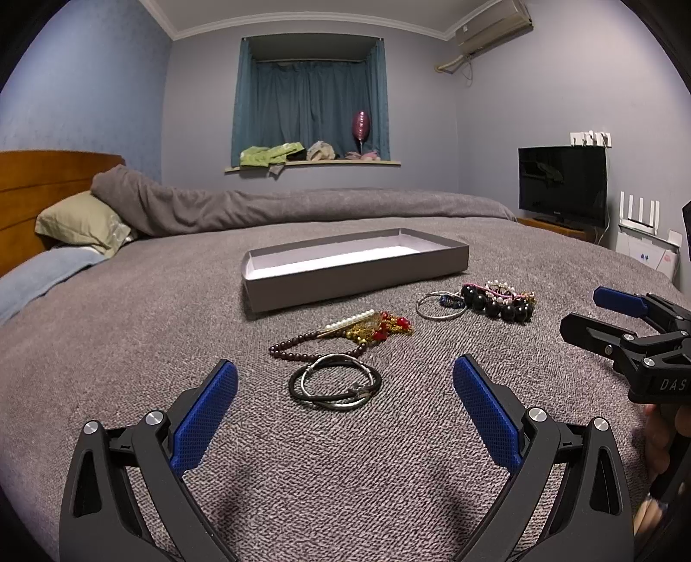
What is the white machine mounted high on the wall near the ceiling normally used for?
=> Cooling or heating the room
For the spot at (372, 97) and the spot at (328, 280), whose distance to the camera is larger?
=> the spot at (372, 97)
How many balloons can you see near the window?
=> One
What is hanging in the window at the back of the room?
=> It is a blue-green curtain.
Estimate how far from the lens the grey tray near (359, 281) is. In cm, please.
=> ~29.2 cm
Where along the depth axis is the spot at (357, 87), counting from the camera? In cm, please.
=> ~243.0 cm
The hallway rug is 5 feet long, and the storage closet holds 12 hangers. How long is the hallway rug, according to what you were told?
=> 5 feet
